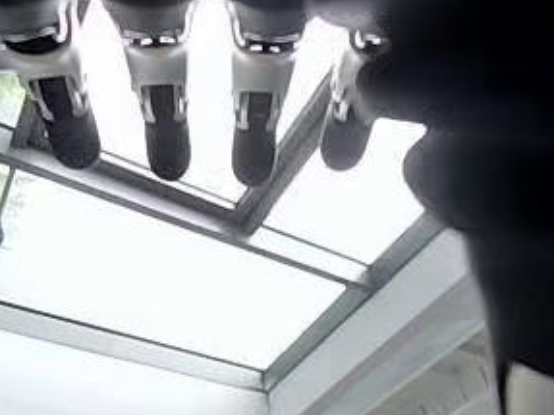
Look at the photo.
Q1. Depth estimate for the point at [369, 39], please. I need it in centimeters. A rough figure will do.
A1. 10

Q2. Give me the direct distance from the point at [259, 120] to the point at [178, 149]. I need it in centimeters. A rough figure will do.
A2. 5

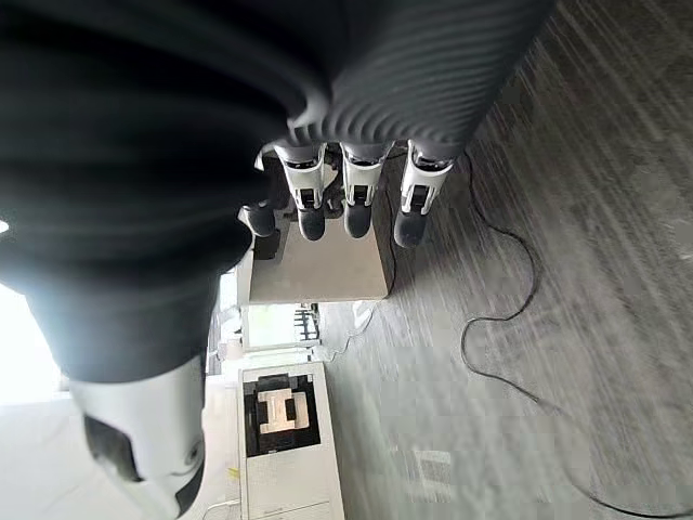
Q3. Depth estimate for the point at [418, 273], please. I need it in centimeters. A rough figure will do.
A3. 136

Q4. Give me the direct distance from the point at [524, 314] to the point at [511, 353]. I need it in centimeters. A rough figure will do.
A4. 12

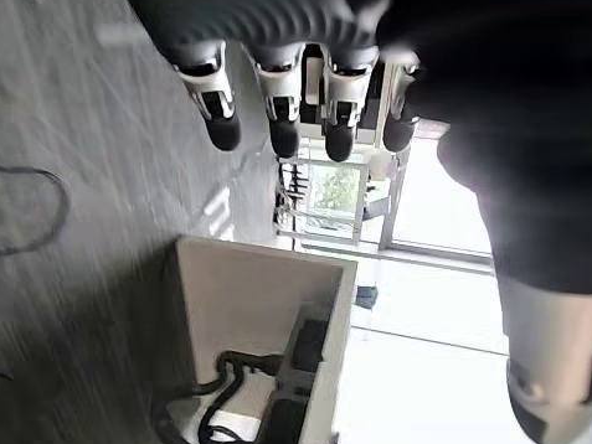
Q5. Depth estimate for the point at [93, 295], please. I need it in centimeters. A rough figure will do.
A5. 113

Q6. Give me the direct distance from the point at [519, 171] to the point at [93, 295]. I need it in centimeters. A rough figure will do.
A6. 122

